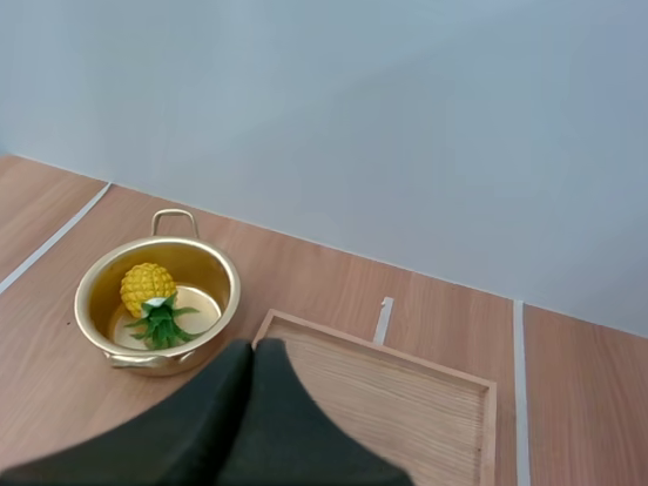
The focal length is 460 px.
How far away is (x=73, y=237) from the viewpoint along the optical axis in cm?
59.9

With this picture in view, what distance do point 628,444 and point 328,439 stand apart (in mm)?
552

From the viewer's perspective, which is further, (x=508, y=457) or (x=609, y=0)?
(x=508, y=457)

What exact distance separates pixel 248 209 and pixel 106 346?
0.29 metres

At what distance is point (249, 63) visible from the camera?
0.49m

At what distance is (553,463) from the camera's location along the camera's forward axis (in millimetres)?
460

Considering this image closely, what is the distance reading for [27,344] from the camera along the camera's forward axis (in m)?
0.48

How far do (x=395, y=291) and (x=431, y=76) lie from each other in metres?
0.27

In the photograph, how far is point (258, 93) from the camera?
0.51 meters

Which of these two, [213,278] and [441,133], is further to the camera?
[213,278]

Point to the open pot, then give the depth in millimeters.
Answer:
[103, 283], 486 millimeters

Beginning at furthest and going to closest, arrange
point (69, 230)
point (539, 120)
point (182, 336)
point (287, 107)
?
1. point (69, 230)
2. point (287, 107)
3. point (182, 336)
4. point (539, 120)

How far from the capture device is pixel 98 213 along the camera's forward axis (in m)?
0.64

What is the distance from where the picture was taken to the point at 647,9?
365 millimetres

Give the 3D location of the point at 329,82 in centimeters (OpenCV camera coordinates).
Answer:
(0.5, -17.0, 47.9)

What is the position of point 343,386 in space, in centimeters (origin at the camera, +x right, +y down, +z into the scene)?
(2.0, 15.1, 48.2)

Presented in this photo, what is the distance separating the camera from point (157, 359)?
1.293 ft

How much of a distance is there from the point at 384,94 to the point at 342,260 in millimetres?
240
